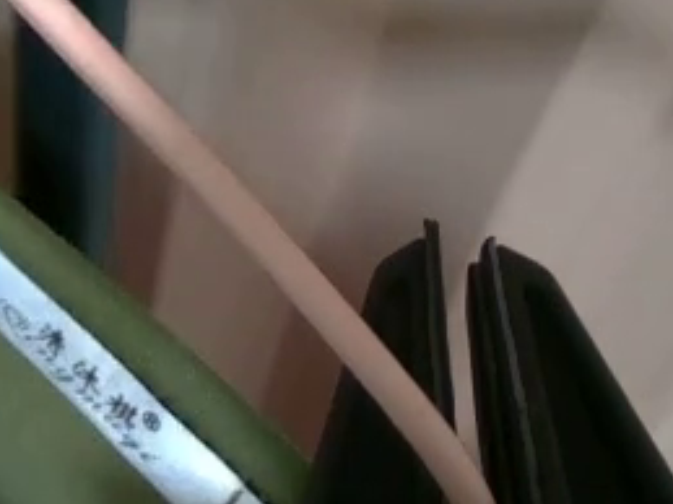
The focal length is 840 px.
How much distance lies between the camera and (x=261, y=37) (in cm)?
36.4

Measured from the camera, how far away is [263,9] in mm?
354

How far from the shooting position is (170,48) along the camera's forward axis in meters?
0.366

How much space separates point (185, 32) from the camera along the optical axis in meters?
0.360

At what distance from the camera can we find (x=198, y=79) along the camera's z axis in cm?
37.7
